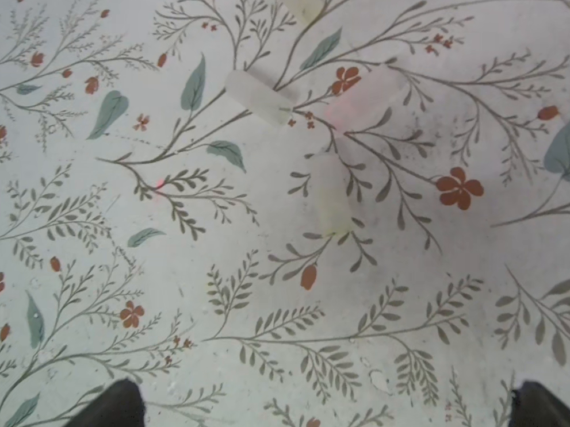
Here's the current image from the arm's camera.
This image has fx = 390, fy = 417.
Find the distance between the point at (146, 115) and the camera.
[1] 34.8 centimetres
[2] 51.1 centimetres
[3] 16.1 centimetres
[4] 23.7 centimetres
4
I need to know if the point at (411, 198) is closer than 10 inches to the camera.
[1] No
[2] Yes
2
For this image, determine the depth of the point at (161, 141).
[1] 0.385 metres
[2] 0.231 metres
2
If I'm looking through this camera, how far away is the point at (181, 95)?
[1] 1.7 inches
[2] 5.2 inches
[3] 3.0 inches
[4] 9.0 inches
4
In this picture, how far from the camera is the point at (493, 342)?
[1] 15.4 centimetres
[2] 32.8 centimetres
1
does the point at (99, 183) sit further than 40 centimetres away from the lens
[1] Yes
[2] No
2
